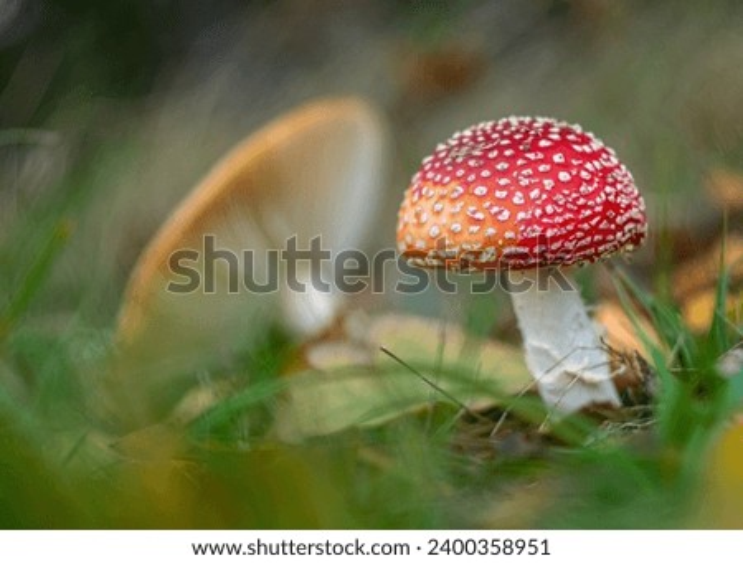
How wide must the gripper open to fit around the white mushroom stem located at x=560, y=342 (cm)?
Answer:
2.4 centimeters
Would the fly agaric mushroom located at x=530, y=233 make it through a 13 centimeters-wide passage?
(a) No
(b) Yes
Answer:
b
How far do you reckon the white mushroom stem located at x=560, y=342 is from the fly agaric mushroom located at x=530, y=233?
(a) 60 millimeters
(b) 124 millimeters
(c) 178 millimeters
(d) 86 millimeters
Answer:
a
